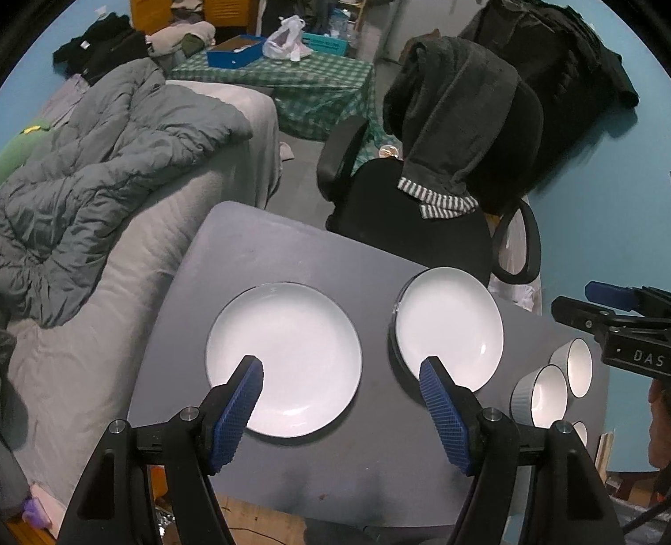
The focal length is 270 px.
**Question:** The surface at [534, 229] and the surface at [475, 206]: distance? Tell me briefly.
**Answer:** That's roughly 20.9 cm.

**Question:** Estimate the real-world distance between the surface at [416, 333] and the surface at [565, 299]. Tell me briefly.
**Answer:** Roughly 21.2 cm.

**Question:** Check which of the surface at [534, 229] and the surface at [434, 368] is farther from the camera. Tell me briefly.
**Answer:** The surface at [534, 229] is deeper.

**Question:** Compute the depth of the surface at [475, 206] in camera coordinates. Tell me briefly.
**Answer:** That's 74.0 cm.

**Question:** Where along the depth axis is the surface at [416, 333], counting from the camera? Tell me briefly.
**Answer:** The depth is 32.9 cm.

**Question:** Depth to the surface at [565, 299], please. Tell me briefly.
**Answer:** Approximately 13.3 cm.

**Question:** Could you estimate how far the surface at [388, 466] is from the camera? Tell me briefly.
**Answer:** 27.6 cm.

**Question:** What's the range from the camera to the surface at [476, 239]? Tell me briefly.
**Answer:** It's about 72.4 cm away.

